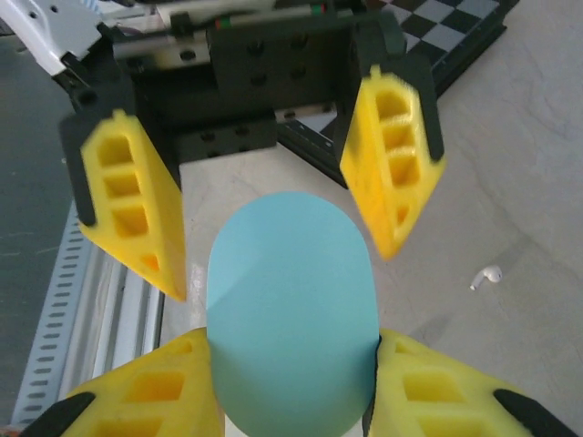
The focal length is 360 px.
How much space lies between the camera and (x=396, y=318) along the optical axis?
1.115 feet

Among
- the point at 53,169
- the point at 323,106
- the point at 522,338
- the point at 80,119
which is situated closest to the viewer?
the point at 80,119

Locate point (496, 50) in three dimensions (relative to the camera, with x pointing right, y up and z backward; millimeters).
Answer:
(290, 234, -490)

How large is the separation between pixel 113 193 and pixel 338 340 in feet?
0.28

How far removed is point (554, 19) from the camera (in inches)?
19.97

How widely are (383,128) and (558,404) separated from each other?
31.6cm

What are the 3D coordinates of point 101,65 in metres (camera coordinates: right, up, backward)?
(-0.184, 0.153, -0.352)

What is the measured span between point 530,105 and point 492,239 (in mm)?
202

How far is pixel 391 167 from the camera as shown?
125 mm

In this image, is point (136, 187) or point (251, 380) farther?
point (136, 187)

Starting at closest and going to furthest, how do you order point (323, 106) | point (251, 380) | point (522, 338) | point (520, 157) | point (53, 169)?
1. point (251, 380)
2. point (323, 106)
3. point (522, 338)
4. point (520, 157)
5. point (53, 169)

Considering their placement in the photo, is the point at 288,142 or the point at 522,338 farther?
the point at 288,142

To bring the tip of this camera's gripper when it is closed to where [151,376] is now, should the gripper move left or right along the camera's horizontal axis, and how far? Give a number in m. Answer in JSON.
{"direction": "left", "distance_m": 0.028}

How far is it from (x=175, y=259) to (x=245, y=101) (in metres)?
0.07

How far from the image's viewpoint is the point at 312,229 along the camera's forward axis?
0.285 ft

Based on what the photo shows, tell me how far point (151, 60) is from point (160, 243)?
71 millimetres

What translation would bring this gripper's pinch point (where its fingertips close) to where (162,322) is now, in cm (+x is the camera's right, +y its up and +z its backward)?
(-12.8, -7.0, -27.0)

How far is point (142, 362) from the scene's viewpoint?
2.89 inches

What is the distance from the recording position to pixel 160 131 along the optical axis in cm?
14.3

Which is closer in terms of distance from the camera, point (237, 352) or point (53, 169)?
point (237, 352)

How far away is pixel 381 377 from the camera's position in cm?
6.9

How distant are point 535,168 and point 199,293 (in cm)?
39.4

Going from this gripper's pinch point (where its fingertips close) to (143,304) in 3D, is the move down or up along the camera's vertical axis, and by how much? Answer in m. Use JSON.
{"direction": "down", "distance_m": 0.054}

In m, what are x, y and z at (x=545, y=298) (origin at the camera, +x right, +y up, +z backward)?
(0.243, -0.074, -0.333)

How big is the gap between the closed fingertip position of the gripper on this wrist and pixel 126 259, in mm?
62

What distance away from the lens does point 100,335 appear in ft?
1.19

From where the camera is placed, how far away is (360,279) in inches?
3.31
